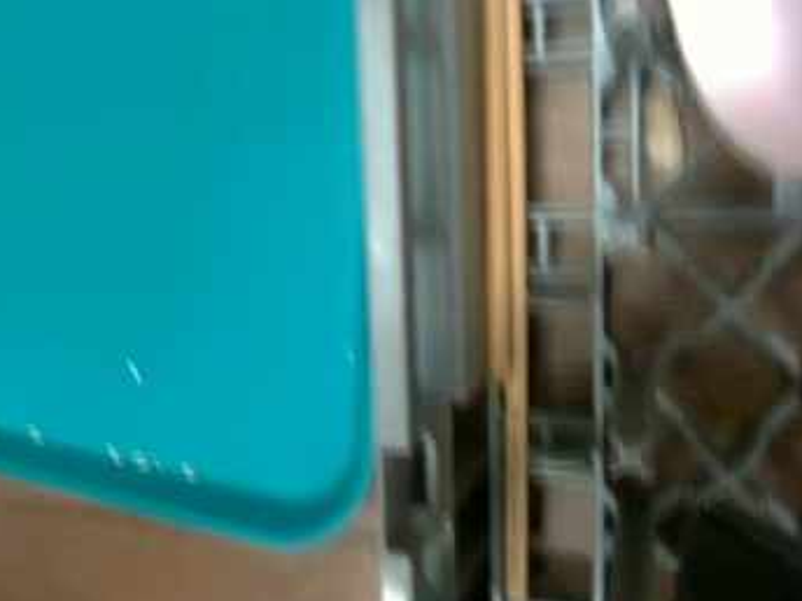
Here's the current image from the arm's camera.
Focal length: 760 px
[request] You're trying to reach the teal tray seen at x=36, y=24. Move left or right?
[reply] left
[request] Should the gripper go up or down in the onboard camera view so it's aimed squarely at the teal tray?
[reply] up
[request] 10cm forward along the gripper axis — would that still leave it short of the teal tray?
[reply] yes
